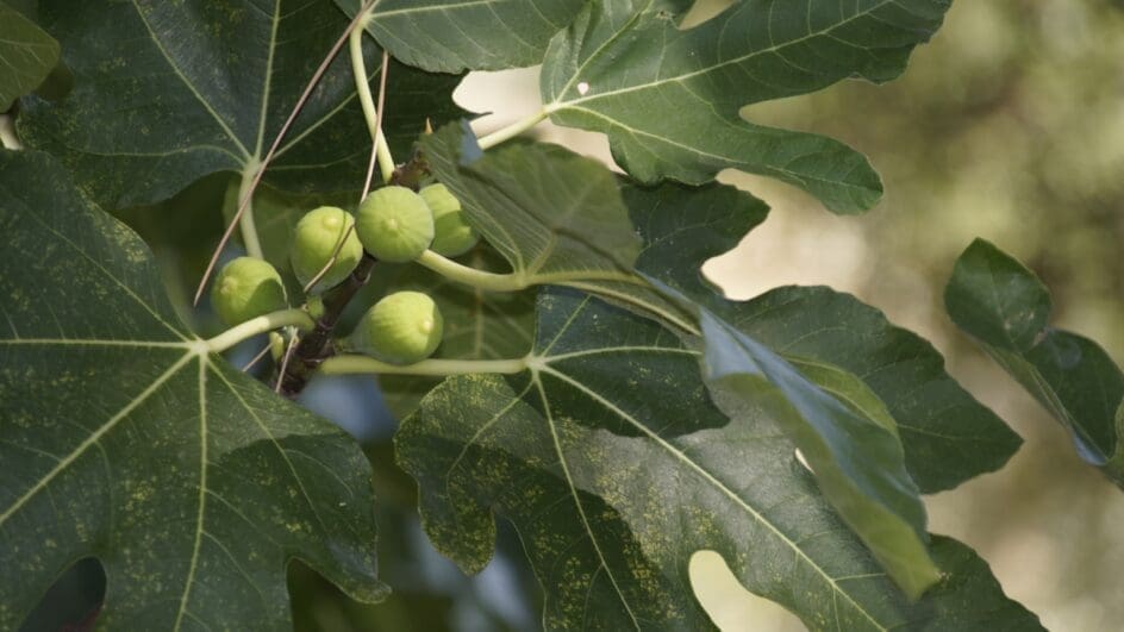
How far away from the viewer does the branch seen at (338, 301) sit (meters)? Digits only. 0.667
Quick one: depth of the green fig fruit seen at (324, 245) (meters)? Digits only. 0.657
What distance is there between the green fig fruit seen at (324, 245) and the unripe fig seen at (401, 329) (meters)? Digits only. 0.037
